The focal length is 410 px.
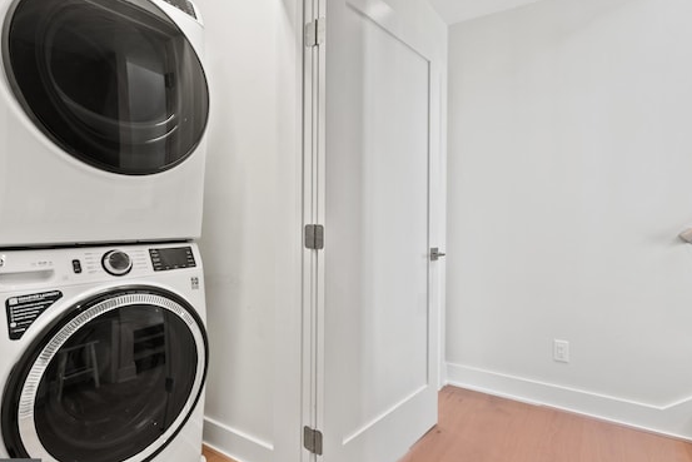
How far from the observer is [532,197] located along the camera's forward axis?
2.40 metres

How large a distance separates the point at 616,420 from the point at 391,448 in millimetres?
1291

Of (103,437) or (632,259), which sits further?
(632,259)

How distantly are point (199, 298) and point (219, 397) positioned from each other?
1.96ft

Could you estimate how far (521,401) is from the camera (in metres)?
2.43

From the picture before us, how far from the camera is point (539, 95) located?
236cm

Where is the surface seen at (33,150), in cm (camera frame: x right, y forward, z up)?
(-88, 116, 23)

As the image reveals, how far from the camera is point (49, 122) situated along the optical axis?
1.18 metres

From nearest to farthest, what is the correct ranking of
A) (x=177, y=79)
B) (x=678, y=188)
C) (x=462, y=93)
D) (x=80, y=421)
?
(x=80, y=421) < (x=177, y=79) < (x=678, y=188) < (x=462, y=93)

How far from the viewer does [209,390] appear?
198cm

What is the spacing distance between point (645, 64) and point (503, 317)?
1.58 metres

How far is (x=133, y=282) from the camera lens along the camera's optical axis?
4.55 ft

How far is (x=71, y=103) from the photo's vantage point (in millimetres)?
1235

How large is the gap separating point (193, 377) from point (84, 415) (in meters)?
0.37

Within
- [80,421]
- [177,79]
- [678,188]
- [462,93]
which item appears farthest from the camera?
[462,93]

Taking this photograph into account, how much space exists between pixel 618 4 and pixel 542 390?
2.17m

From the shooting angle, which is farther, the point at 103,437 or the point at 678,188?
the point at 678,188

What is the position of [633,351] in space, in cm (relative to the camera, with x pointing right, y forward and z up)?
(151, 212, -63)

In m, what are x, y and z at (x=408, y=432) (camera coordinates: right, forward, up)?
(0.29, 1.92, -0.94)

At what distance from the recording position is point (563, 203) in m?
2.30

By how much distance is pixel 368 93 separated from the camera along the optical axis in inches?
63.5

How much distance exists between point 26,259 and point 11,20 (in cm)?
65

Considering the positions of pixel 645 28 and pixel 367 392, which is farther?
pixel 645 28
